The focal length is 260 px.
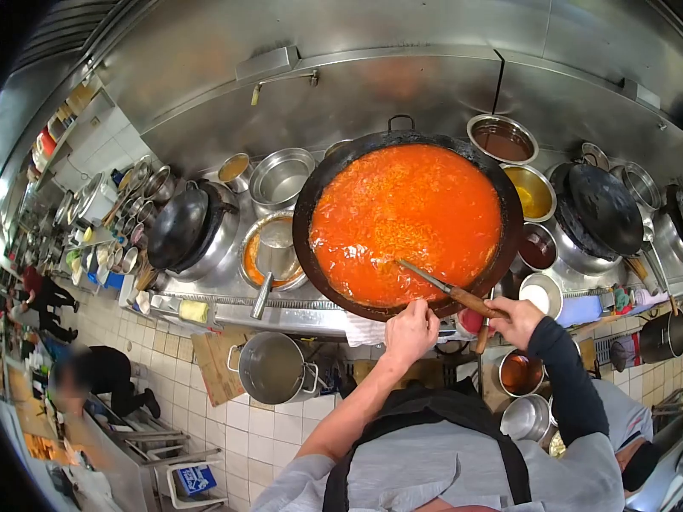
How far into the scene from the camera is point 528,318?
1.121ft

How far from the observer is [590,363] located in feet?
3.42

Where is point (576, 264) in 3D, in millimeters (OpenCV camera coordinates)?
(922, 36, 731)

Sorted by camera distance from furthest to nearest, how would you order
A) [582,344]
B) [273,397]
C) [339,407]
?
1. [582,344]
2. [273,397]
3. [339,407]

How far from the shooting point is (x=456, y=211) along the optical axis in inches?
28.80

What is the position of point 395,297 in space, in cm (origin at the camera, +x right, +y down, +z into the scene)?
(14.3, 11.0, 68.1)

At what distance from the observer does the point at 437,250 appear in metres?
0.70

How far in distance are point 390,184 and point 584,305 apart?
0.84 m

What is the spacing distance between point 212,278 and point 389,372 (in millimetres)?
986

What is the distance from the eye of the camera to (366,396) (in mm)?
445

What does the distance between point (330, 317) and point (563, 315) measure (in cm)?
84.0

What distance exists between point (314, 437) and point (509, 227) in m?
0.72

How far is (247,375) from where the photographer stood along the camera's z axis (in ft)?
3.34

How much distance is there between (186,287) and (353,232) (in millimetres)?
915

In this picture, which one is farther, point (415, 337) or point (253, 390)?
point (253, 390)

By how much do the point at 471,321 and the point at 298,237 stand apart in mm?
585

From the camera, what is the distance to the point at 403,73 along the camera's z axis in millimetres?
908

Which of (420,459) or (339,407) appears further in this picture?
(339,407)

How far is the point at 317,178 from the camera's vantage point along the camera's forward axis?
0.83 metres

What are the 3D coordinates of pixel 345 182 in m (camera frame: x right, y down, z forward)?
(0.012, -0.248, 0.863)

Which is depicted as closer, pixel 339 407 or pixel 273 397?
pixel 339 407

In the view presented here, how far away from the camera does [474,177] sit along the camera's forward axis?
0.76 m

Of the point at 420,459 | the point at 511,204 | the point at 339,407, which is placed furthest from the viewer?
the point at 511,204
